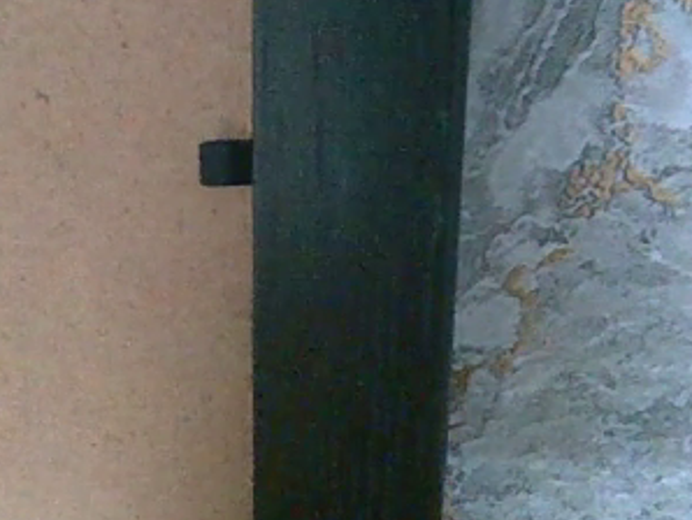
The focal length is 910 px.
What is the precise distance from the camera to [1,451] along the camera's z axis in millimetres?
119

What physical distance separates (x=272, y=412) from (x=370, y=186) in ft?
0.07

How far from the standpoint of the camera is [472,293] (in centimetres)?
10.6

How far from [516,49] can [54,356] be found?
0.07 meters

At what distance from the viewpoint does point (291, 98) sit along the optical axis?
7.7 centimetres

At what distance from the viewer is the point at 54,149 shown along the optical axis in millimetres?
107

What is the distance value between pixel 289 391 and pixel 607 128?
0.05m

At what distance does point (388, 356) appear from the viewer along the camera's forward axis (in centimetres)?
8.0

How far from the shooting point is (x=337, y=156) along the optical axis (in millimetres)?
77

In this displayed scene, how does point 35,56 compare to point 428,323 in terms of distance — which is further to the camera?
point 35,56

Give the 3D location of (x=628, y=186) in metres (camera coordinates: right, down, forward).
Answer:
(0.031, -0.008, 0.100)

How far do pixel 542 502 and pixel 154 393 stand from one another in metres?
0.05

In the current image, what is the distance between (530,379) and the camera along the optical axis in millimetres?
107

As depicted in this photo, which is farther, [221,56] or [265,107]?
[221,56]

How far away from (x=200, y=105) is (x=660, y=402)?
0.208 feet

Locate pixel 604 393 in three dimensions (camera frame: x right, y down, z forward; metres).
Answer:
(0.030, 0.016, 0.107)

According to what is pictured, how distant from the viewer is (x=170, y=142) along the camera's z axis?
105 mm

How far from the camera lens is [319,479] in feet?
0.28

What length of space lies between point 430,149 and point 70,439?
0.07m

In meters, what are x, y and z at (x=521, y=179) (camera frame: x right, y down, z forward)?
(0.020, -0.009, 0.102)

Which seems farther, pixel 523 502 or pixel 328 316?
pixel 523 502
